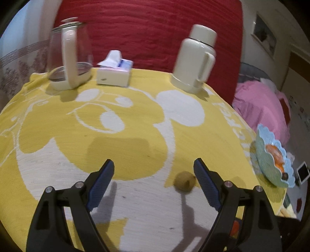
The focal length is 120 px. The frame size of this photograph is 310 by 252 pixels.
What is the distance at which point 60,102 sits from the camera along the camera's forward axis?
0.208 meters

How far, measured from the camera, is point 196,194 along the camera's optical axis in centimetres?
14.0

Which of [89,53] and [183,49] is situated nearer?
[89,53]

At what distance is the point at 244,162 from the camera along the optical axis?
0.202 metres

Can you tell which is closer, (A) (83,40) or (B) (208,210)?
(B) (208,210)

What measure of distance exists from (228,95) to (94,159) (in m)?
1.291

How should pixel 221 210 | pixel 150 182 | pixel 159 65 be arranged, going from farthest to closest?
pixel 159 65, pixel 150 182, pixel 221 210

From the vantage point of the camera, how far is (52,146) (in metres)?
0.138

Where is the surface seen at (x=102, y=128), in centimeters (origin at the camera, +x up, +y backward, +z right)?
(0.0, -19.1, -8.8)

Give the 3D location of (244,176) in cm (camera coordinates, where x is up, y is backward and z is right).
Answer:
(-9.8, -17.4, 18.3)

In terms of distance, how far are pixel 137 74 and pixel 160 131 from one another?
0.271 m

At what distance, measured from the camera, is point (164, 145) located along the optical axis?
196mm

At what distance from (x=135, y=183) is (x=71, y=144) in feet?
0.379

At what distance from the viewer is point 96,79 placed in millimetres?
288

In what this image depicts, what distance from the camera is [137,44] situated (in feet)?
2.176

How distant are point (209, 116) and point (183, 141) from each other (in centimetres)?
13.7

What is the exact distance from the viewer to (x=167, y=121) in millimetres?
241

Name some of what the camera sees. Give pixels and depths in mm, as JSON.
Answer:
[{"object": "small brownish fruit", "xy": [184, 181], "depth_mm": 134}]
